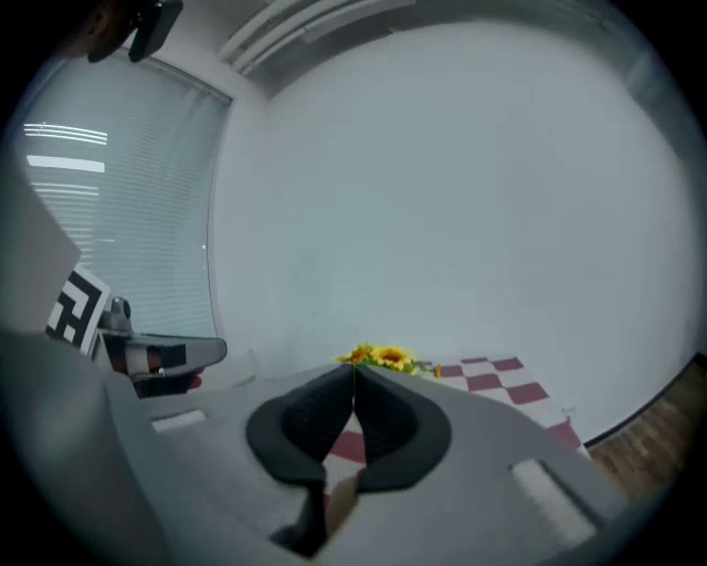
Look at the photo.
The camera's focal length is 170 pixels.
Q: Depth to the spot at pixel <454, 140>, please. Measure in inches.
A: Roughly 15.0 inches
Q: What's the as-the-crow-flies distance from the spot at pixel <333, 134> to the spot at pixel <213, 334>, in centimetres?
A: Roughly 89.2 centimetres
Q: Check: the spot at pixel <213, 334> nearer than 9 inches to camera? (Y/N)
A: N
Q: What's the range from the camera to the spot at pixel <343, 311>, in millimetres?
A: Roughly 611 millimetres
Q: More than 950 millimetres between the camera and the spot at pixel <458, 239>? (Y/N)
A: N
